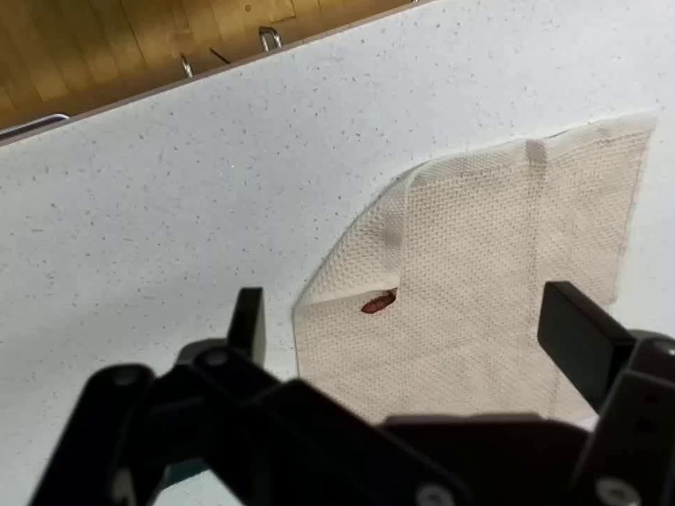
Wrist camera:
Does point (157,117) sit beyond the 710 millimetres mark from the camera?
No
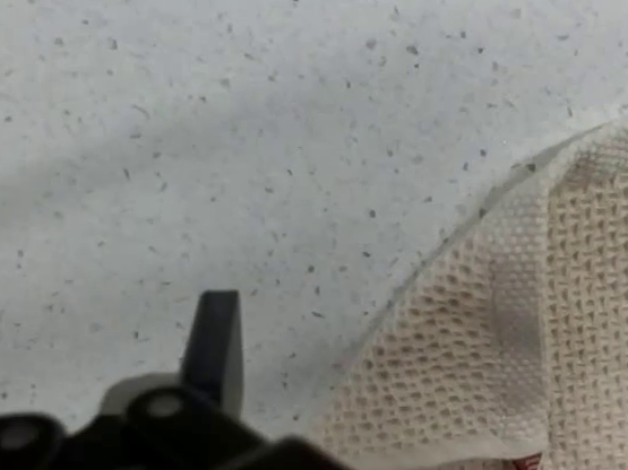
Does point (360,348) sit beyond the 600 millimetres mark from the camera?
No
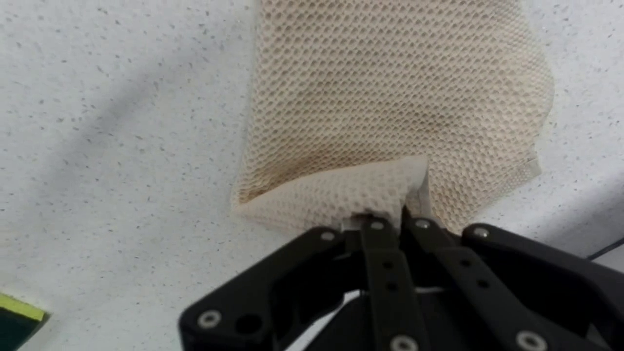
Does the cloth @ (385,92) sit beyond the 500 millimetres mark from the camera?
No
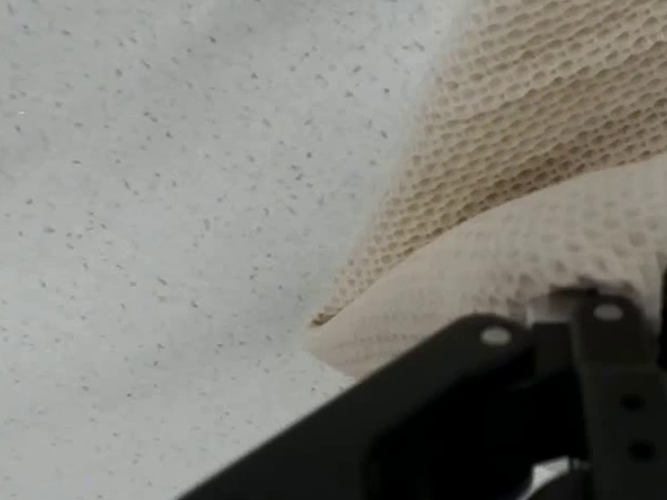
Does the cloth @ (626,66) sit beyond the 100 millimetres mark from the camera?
Yes
